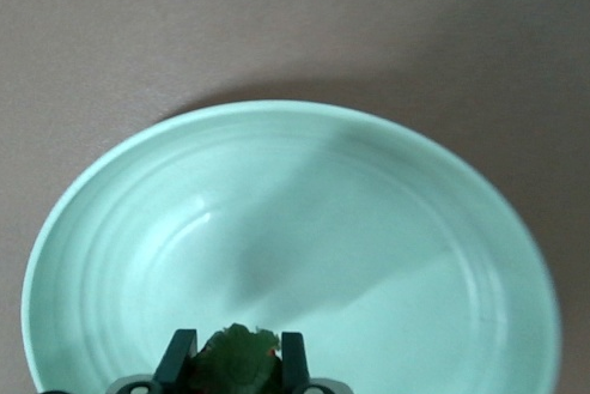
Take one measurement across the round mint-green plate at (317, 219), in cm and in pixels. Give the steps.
Actual size ≈ 17.7 cm
Opposite edges: (41, 231), (555, 304)
Size in the image = sqrt((555 - 41)^2 + (304 - 231)^2) = 519 px
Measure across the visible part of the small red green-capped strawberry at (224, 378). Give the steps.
Actual size ≈ 2.6 cm
Opposite edges: (190, 378), (280, 378)
Size in the image = 280 - 190 = 90 px
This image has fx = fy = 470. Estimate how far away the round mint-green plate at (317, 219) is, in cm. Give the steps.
Distance = focal length * actual size / size in the image = 470 * 17.7 / 519 = 16.0 cm
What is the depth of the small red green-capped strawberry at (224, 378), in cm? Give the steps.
Distance = focal length * actual size / size in the image = 470 * 2.6 / 90 = 13.6 cm
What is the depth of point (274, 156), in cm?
16.7
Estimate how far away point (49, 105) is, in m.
0.175
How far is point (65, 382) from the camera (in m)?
0.194
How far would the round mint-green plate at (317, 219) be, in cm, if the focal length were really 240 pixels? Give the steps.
Distance = focal length * actual size / size in the image = 240 * 17.7 / 519 = 8.2 cm
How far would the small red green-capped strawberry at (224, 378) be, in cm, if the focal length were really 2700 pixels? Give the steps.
Distance = focal length * actual size / size in the image = 2700 * 2.6 / 90 = 78.0 cm
